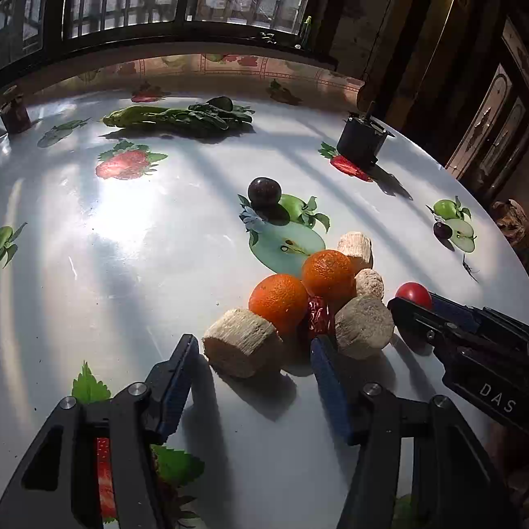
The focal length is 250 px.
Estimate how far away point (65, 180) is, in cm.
17.8
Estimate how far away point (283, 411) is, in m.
0.112
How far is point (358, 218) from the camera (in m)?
0.214
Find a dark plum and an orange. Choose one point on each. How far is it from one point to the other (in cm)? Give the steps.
Dark plum: pixel (263, 191), depth ≈ 18.3 cm
Orange: pixel (279, 298), depth ≈ 12.0 cm
Offset across the image ≈ 7.4 cm
Depth offset = 18.3 − 12.0 = 6.3 cm
Straight-line distance = √(offset across the image² + depth offset²) = √(7.4² + 6.3²) = 9.7 cm
